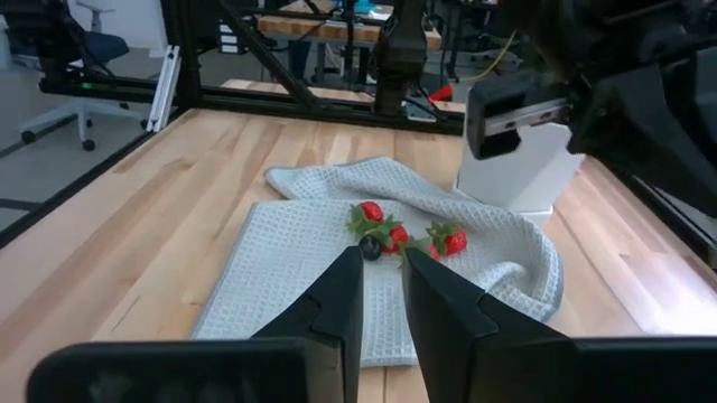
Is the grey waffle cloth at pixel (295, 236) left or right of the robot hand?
left
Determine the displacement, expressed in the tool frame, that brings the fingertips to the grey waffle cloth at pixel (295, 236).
7.4 cm left, 11.3 cm down and 24.7 cm forward
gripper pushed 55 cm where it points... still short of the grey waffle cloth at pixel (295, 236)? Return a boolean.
false
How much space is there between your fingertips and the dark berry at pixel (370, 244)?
25.1 cm
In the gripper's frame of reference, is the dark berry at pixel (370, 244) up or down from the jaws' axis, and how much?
11.1 cm down
